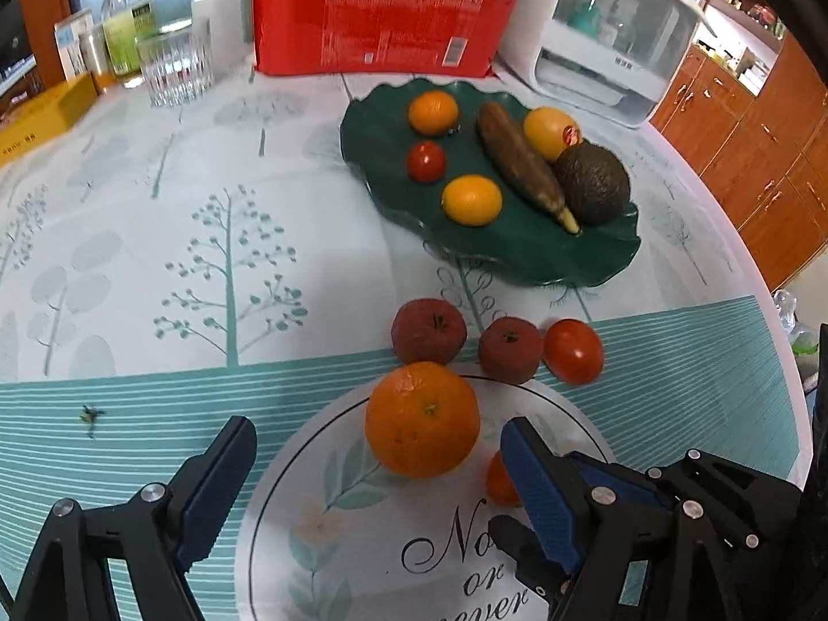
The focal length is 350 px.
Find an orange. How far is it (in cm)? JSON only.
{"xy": [422, 420], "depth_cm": 12.1}
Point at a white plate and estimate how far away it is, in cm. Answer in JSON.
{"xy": [319, 541], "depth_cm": 12.6}
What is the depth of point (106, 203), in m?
0.198
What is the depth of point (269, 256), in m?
0.188
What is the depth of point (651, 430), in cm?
16.2
